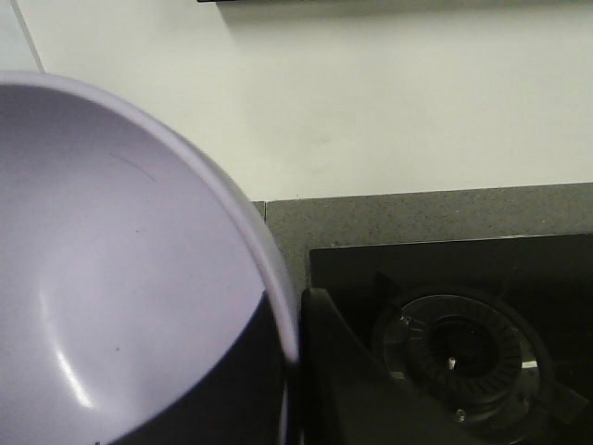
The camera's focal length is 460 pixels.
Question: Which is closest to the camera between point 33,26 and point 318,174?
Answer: It looks like point 33,26 is nearer.

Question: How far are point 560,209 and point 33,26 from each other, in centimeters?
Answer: They're about 67.5 centimetres apart.

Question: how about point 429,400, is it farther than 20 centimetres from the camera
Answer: yes

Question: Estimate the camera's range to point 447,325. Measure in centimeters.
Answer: That's 46.9 centimetres.

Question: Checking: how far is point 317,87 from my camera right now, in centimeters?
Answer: 55.6 centimetres, roughly.

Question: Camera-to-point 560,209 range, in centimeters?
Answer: Approximately 62.2 centimetres.

